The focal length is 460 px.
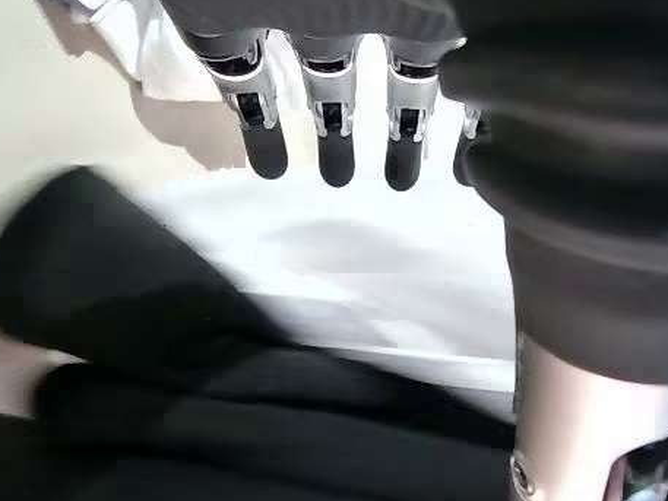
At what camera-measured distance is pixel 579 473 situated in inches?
3.56

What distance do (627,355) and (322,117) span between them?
134 mm

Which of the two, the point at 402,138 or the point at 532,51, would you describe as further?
the point at 402,138

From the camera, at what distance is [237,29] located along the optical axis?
99 mm

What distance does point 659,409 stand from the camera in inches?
3.04

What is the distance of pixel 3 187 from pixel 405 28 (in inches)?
12.86

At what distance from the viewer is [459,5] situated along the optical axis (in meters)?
0.065

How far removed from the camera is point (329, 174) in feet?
0.643

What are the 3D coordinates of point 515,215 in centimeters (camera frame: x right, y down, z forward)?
(2.8, -0.5, 6.9)

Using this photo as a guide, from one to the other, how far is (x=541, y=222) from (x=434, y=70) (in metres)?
0.094

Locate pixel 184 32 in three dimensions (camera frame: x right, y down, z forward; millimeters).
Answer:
(-33, -48, 108)

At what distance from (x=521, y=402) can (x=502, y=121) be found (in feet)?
0.207

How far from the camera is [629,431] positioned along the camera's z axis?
0.266 ft

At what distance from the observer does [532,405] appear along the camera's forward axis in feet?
0.302

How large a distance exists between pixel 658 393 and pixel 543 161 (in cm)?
4.7

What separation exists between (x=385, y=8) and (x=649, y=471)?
10.2 centimetres

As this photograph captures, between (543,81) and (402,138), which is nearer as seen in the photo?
(543,81)

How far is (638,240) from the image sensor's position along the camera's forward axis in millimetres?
56

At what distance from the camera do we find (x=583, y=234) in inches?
2.38

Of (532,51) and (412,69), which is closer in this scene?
(532,51)

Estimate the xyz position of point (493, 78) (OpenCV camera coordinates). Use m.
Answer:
(0.022, -0.023, 0.062)
